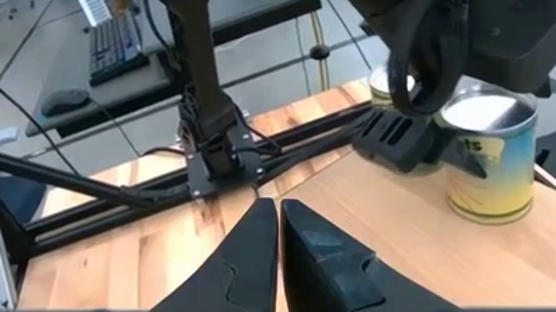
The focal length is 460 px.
If I'm looking through this camera, how far away is pixel 544,137 (centimetres)? Tell me briefly.
Answer:
In camera coordinates, pixel 544,137 has a depth of 185.5 cm.
How far is pixel 41,293 from me, looking through this camera (centimetres)? Tell me briefly.
Answer:
Pixel 41,293 appears at a camera distance of 66.2 cm.
i need the depth for pixel 544,2
Report lengths in centimetres. Tell me briefly.
Answer:
The scene depth at pixel 544,2 is 25.4 cm.
So is pixel 482,65 further from the camera than 20 cm, would you say?
Answer:
yes
Is the separation between pixel 56,175 and the camera under 47 cm?
Answer:
no
